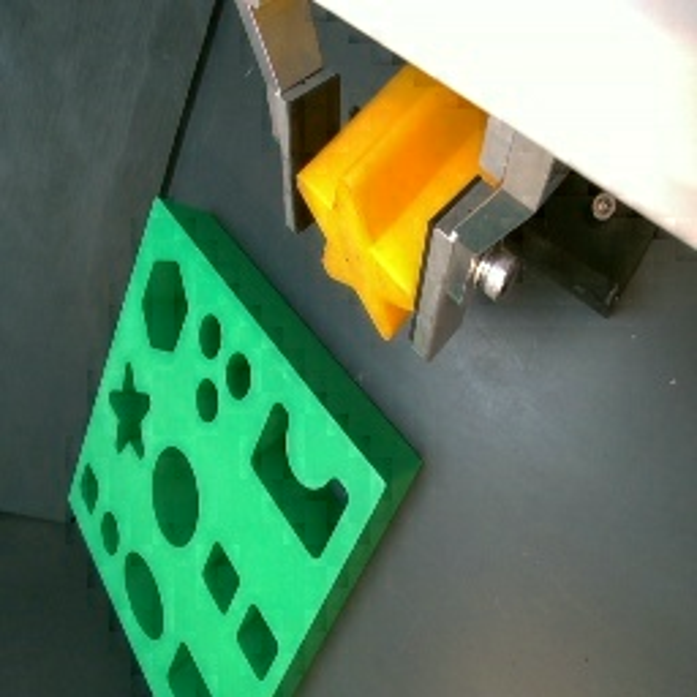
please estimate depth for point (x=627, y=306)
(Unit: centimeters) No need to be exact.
Its depth is about 20 centimeters.

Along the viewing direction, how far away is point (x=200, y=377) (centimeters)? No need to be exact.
Maybe 28 centimeters.

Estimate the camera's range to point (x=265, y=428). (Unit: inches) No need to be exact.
I'd say 10 inches.

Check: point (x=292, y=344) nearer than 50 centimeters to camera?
Yep.

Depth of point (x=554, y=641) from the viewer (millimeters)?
Close to 215 millimeters.

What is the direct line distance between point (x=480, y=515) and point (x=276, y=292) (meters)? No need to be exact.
Somewhere around 0.17 meters.

